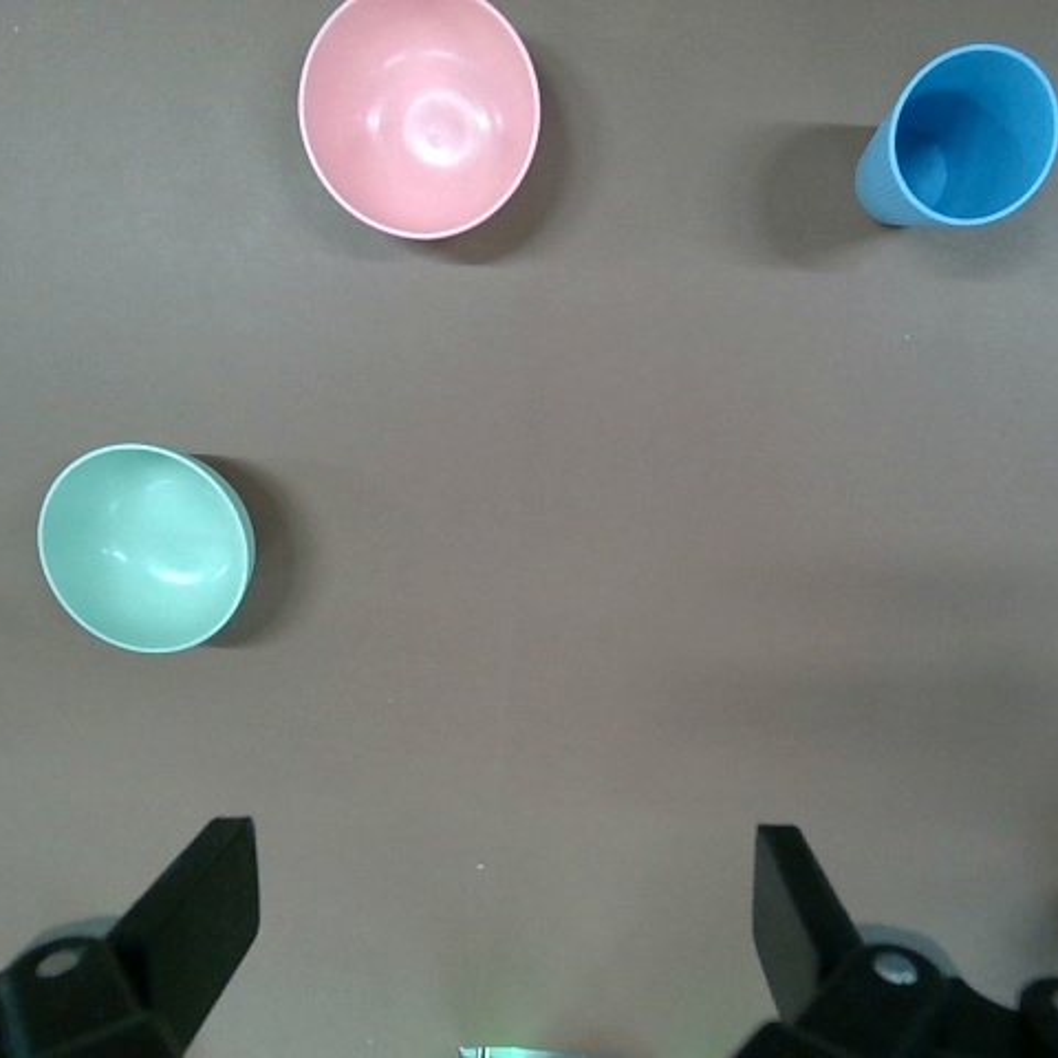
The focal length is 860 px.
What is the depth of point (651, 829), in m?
0.617
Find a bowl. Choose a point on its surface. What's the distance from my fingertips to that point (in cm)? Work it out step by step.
Where the fingertips would meet: pixel (513, 843), depth ≈ 16.4 cm
Bowl: pixel (419, 89), depth ≈ 50.5 cm
Ahead = object depth − fingertip depth = 50.5 − 16.4 = 34.1 cm
Right of the fingertips ≈ -7.9 cm
Down from the fingertips ≈ -32.4 cm
Distance = √(ahead² + right² + down²) = √(34.1² + (-7.9)² + (-32.4)²) = 47.7 cm
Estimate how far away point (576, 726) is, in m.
0.603
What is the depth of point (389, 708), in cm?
60.7
